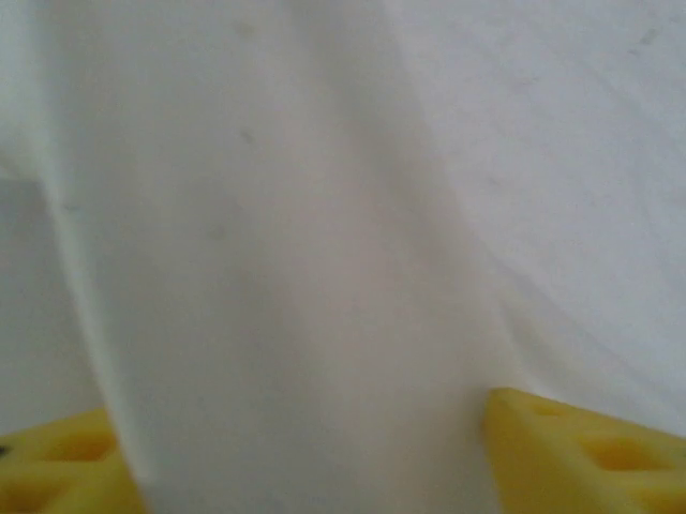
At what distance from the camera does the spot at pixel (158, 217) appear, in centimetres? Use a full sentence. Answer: In this image, the depth of the spot at pixel (158, 217) is roughly 10.4 cm.
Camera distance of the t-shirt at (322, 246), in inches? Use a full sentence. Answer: The z-distance from the camera to the t-shirt at (322, 246) is 4.6 in.
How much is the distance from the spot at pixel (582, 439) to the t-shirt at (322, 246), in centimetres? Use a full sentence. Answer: The actual distance between the spot at pixel (582, 439) and the t-shirt at (322, 246) is close to 7.3 cm.
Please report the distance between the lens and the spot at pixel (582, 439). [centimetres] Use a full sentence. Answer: The spot at pixel (582, 439) sits 7.0 cm from the camera.
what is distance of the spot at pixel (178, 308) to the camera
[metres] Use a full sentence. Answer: In camera coordinates, the spot at pixel (178, 308) has a depth of 0.099 m.
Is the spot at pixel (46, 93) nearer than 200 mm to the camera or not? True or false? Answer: true
